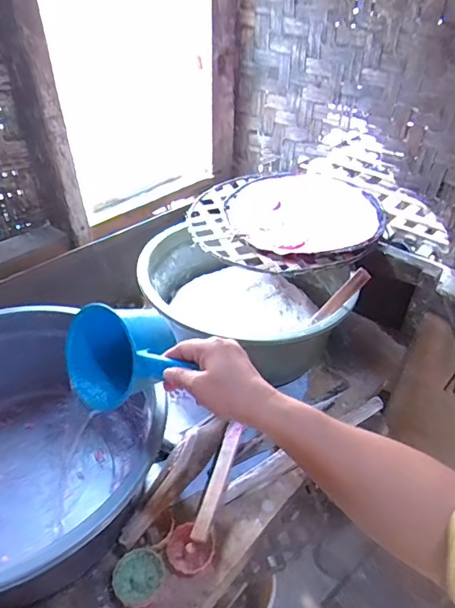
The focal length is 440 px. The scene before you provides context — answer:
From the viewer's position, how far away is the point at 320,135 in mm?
1071

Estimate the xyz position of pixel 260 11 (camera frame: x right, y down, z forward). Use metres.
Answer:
(0.073, -0.656, 0.993)

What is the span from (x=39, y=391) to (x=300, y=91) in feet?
2.831

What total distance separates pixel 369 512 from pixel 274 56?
3.276 ft

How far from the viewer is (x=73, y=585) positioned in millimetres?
568

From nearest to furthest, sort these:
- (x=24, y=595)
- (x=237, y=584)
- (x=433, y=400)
(x=24, y=595) → (x=237, y=584) → (x=433, y=400)

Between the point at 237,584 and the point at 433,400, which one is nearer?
the point at 237,584

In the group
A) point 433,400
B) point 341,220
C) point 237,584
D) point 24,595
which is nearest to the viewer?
point 24,595

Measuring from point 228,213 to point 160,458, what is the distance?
0.545 metres

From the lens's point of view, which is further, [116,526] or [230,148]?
[230,148]

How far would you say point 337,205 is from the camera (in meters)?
0.989

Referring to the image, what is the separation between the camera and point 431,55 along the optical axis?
82.4cm

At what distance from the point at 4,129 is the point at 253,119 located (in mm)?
607

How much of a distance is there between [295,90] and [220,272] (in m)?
0.467

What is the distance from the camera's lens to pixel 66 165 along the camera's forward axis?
0.935 meters

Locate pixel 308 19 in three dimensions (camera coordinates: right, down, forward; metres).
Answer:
(0.171, -0.602, 0.935)

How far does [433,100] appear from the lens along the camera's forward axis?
86.8 centimetres

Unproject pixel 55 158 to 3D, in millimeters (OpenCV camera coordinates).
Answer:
(-356, -301, 914)

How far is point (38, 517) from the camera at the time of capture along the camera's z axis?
0.627 metres

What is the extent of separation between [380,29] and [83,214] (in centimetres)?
70.6

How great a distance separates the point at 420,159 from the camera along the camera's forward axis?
0.930m

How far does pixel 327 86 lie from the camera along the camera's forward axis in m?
0.992

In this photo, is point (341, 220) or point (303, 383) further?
point (341, 220)
